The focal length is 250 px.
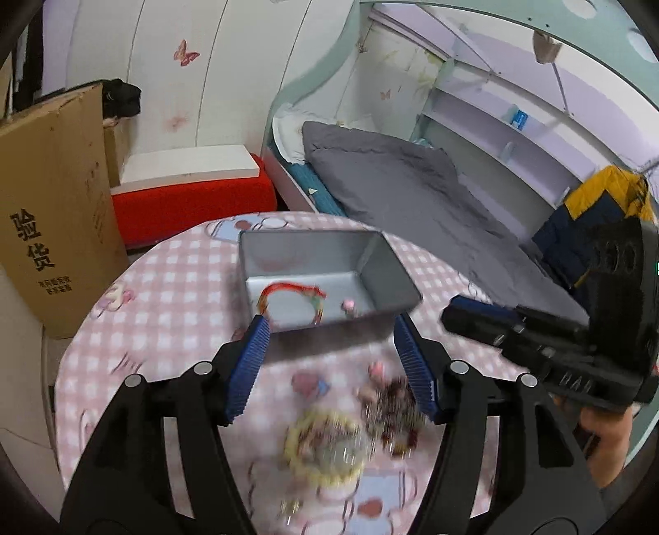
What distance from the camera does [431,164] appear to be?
4.544 ft

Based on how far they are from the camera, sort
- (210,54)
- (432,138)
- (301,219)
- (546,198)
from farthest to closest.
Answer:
(432,138) → (546,198) → (210,54) → (301,219)

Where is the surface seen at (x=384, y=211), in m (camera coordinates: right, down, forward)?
(0.184, -0.148, 0.873)

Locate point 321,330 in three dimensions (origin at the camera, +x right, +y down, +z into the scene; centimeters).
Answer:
(-0.7, 5.3, 17.0)

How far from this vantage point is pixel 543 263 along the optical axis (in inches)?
41.29

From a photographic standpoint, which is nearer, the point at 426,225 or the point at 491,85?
the point at 426,225

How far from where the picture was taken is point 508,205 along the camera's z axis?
1.29m

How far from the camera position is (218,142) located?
1143 millimetres

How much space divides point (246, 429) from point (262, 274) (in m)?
0.15

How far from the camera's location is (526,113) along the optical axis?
103.5cm

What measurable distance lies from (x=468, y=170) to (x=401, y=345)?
5.850ft

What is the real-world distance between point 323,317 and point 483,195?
162.8 centimetres

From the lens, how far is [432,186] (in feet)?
3.86

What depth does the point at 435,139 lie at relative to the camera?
5.536 ft

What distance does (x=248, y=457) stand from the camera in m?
0.13

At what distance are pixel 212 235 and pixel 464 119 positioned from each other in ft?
5.84

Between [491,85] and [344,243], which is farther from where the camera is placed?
[491,85]

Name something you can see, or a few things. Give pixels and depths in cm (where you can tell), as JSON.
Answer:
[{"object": "red string bracelet", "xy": [288, 291]}, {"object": "tall cardboard box", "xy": [50, 230]}, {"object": "grey duvet", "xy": [412, 194], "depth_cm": 103.7}, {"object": "yellow bead bracelet", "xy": [325, 453]}, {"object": "small pink bead", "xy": [349, 306], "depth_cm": 25.8}, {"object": "red bench", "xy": [192, 202], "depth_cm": 93.3}]
